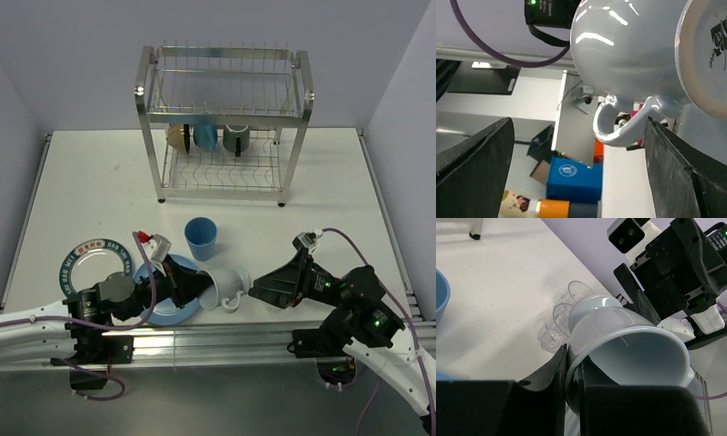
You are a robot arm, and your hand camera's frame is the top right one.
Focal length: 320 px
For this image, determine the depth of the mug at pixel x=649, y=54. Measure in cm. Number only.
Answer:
15.9
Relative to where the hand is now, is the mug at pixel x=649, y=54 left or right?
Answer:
right
